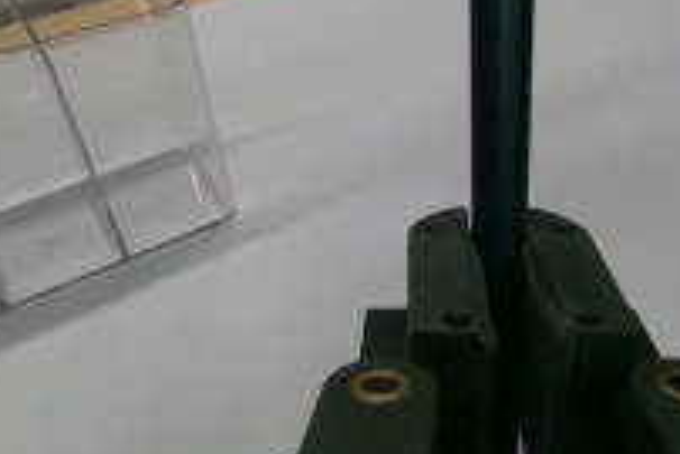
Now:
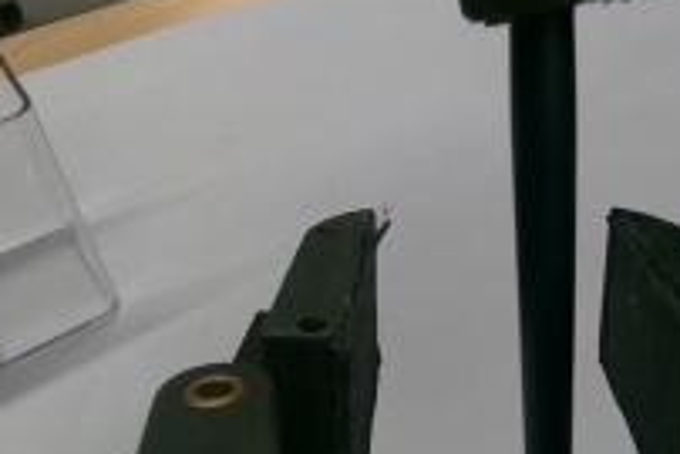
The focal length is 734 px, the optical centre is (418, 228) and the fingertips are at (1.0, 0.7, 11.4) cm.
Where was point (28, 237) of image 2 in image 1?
[158, 150]
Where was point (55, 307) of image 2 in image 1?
[177, 212]
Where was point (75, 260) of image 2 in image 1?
[192, 174]
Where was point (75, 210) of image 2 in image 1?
[211, 125]
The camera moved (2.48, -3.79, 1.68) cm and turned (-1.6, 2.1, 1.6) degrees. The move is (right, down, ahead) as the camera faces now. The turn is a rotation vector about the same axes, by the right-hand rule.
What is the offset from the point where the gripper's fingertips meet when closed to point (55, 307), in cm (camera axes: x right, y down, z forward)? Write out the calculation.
Same point in image 1: (177, 212)
Lens distortion: small
Without the rotation = (177, 212) rotated by (1.6, -2.1, -1.6) degrees = (146, 198)
Parallax in y = 198 - 307 = -109 px
Pixels from centre = 198 - 228 = -30 px
Depth = (focal length · move down - pixels from centre · move ahead) / parallax = (734 · (-3.79) - (-30) · 1.68) / (-109) = (-2781.86 - (-50.4)) / (-109) = -2731.46 / (-109) = 25.1 cm
Right of the camera = (x - centre x) · depth / focal length = (55 - 418) · 25.1 / 734 = -12.4 cm
Down from the camera = (y - centre y) · depth / focal length = (307 - 228) · 25.1 / 734 = 2.7 cm
From the fingertips = (right, down, depth) - fingertips = (-12.4, 2.7, 25.1) - (1.0, 0.7, 11.4) = (-13.4, 2.0, 13.7) cm
Is that point where the fingertips would close? no
